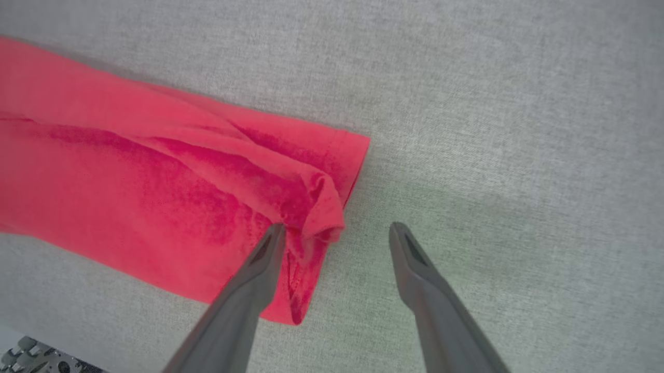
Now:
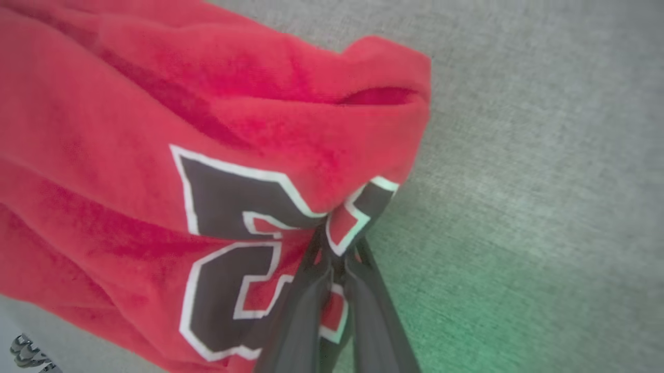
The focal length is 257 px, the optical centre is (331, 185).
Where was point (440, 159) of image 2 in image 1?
[232, 77]
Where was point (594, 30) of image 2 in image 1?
out of view
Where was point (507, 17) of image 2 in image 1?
out of view
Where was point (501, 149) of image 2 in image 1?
[266, 64]
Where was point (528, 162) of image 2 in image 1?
[282, 68]
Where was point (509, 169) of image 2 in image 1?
[272, 74]
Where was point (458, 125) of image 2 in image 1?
[240, 54]
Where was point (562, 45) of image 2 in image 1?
out of view
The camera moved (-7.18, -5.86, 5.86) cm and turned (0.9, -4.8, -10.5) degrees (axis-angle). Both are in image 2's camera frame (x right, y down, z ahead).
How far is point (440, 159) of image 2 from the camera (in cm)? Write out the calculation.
Same point in image 1: (232, 77)
Lens distortion: small
Corrected for the turn = (232, 77) rotated by (-0.9, 4.8, 10.5) degrees = (277, 71)
Shift in x = 277 - 440 = -163 px
Pixels from centre = 277 - 331 = -54 px
Depth = (focal length * move right - pixels from centre * move ahead) / shift = (257 * (-7.18) - (-54) * 5.86) / (-163) = (-1845.26 - (-316.44)) / (-163) = -1528.82 / (-163) = 9.4 cm
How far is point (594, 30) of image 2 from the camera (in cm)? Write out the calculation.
Same point in image 1: out of view, so can't triangulate
Depth by eye: about 8.9 cm
